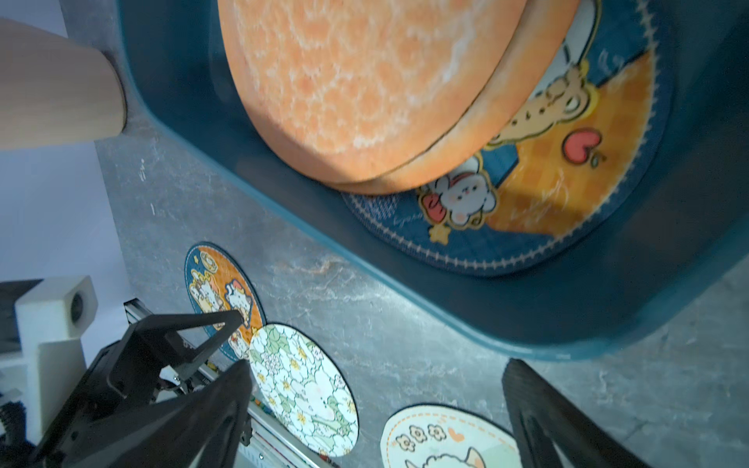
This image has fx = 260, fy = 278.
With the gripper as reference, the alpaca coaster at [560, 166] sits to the right.
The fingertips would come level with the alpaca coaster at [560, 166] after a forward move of 8 cm.
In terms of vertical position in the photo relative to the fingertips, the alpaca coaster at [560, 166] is further up.
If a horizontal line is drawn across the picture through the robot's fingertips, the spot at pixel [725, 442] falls below it.
